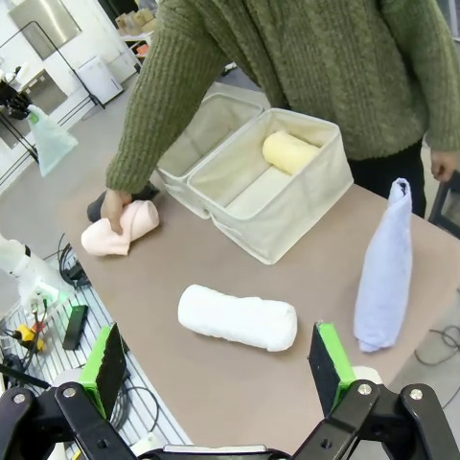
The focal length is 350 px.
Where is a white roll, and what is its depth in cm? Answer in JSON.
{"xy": [254, 321], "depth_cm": 55.5}
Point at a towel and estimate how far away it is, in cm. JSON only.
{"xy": [382, 299], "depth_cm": 47.8}
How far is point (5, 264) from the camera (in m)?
0.98
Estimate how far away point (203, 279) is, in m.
0.74
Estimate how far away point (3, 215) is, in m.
3.60
